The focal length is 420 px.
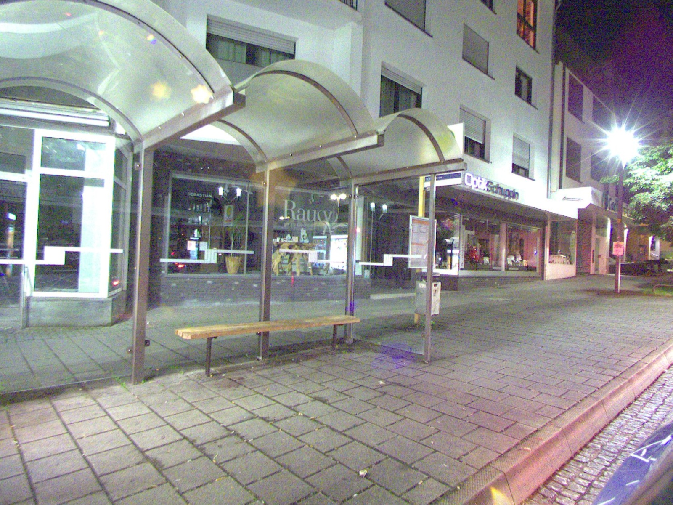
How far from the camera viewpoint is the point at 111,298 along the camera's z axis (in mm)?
6443

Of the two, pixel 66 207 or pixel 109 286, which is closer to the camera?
pixel 66 207

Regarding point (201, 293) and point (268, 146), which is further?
point (201, 293)

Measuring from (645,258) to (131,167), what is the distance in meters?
35.2

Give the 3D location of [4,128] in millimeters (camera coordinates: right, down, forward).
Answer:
(-5497, -1982, 6541)

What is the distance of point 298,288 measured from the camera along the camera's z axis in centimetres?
997

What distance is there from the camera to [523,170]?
18.5 meters

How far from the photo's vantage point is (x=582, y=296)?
1293 centimetres

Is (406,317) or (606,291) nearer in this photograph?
(406,317)

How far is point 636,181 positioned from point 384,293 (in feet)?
39.1

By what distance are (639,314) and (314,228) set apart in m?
9.67

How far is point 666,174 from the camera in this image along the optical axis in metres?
15.9

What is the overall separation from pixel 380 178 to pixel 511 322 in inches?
160

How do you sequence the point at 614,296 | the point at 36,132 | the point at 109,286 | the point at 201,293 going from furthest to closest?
1. the point at 614,296
2. the point at 201,293
3. the point at 109,286
4. the point at 36,132

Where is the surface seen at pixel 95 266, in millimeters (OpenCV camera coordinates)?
(-4029, 219, 6710)

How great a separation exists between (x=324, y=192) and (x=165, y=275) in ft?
14.4

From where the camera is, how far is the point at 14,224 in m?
14.3

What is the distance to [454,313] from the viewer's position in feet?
29.5

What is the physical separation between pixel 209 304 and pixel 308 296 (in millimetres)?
2395

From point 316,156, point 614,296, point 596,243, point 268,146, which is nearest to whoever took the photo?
point 316,156

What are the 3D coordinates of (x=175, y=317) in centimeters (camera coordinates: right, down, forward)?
(-293, 113, 740)

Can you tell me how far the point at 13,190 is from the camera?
1300cm

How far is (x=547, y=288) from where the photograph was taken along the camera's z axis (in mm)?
15172
